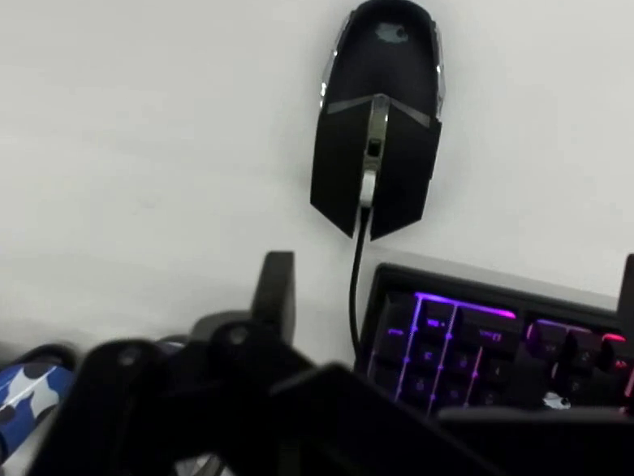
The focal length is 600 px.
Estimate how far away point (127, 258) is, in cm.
35.5
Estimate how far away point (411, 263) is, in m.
0.344
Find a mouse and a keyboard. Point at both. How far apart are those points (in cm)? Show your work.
Mouse: pixel (377, 140), depth ≈ 29.4 cm
Keyboard: pixel (470, 344), depth ≈ 31.7 cm
Difference across the image ≈ 11.7 cm
Depth difference = 31.7 − 29.4 = 2.3 cm
Distance = √(difference across the image² + depth difference²) = √(11.7² + 2.3²) = 11.9 cm
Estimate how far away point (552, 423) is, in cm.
9.4
